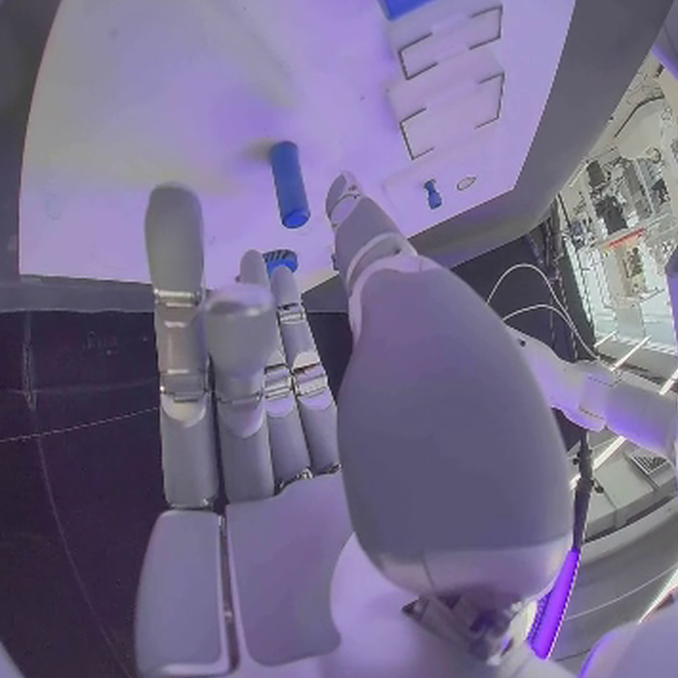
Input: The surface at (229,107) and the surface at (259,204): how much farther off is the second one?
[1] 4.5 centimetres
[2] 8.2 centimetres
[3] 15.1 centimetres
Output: 2
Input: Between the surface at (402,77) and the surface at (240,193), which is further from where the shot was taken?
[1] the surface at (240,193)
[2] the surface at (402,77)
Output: 1
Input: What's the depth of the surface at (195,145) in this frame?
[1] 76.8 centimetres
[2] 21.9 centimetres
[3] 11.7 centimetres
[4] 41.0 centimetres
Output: 3
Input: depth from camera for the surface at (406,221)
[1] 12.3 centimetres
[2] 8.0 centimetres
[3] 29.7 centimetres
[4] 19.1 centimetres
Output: 3
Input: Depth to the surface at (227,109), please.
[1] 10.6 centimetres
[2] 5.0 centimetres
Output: 1
